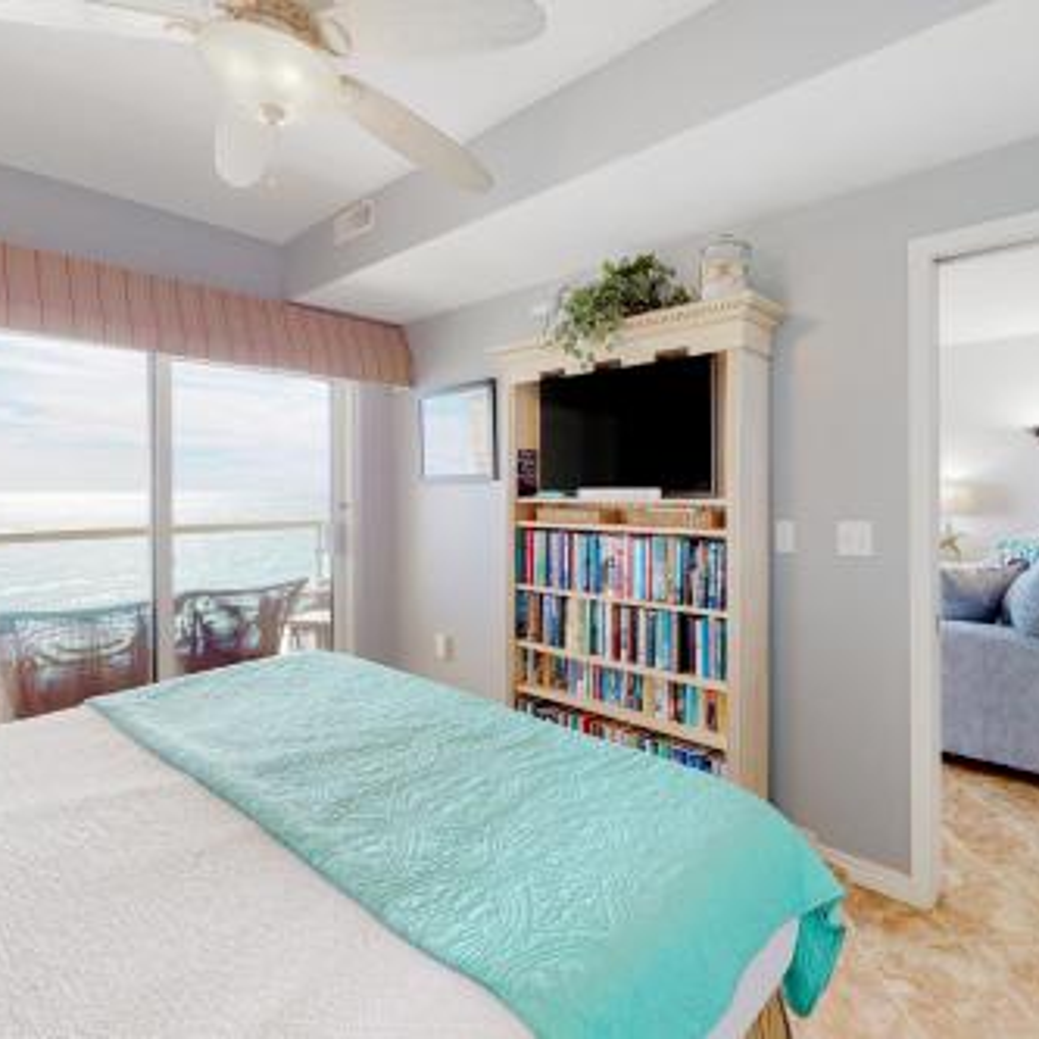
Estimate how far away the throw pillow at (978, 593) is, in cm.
305.3
